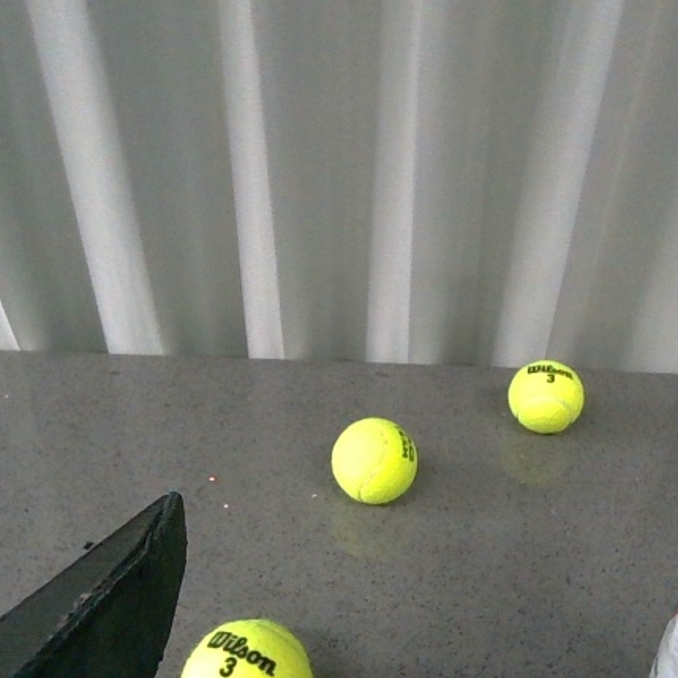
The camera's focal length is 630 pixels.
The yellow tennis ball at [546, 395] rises 2.2 inches from the table.
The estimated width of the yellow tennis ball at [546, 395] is 2.7 inches.
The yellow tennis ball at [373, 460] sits 18.8 inches from the camera.
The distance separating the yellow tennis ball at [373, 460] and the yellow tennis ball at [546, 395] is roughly 7.9 inches.
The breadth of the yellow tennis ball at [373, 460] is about 2.6 inches.
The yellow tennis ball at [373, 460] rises 2.6 inches from the table.
